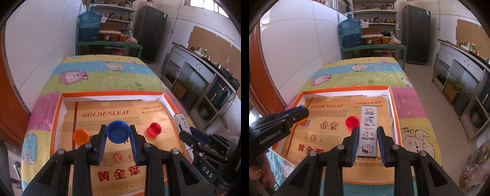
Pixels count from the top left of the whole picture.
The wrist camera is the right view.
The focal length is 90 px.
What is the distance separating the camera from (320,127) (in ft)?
0.641

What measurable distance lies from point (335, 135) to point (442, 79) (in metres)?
1.570

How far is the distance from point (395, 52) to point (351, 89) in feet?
6.944

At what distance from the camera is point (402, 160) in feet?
0.189

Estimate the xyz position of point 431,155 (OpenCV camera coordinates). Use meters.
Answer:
(0.128, 0.101, 0.136)

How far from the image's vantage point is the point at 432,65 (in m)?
1.702

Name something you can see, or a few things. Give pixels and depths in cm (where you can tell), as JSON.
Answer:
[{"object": "orange cap", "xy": [302, 121]}, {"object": "dark fridge", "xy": [416, 33], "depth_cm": 132.9}, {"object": "white Hello Kitty case", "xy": [369, 130], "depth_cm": 11.9}, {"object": "counter", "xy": [460, 60]}, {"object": "tray", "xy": [393, 105], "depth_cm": 20.1}, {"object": "cartoon-print cloth", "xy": [369, 74], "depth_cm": 38.0}]

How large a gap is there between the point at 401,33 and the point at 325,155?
95.63 inches

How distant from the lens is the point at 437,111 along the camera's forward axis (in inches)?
33.55

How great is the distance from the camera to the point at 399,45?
0.954 m

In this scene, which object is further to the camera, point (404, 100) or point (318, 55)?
point (318, 55)

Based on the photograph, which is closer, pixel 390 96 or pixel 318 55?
pixel 390 96

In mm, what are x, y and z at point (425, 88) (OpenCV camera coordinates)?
(829, -245, 1161)

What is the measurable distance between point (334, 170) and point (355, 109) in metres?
0.189

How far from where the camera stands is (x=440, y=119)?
776 millimetres

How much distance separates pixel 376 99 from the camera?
0.254 meters

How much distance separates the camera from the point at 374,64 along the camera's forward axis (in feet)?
1.524

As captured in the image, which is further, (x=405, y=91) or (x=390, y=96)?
(x=405, y=91)
